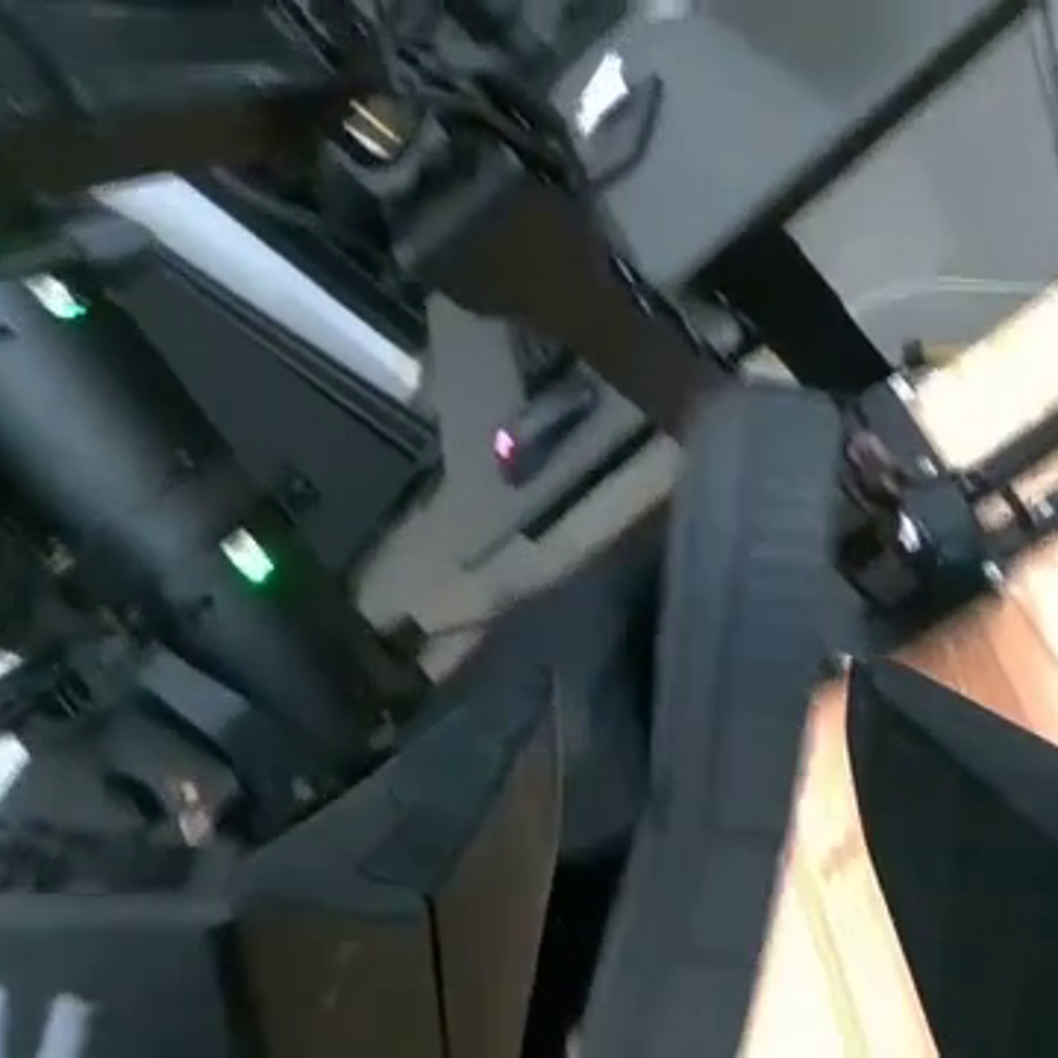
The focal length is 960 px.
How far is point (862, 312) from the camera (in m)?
2.189
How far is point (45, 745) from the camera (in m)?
0.155
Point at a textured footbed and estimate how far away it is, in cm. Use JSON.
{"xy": [747, 601], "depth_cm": 14.6}
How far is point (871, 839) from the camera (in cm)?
9.8
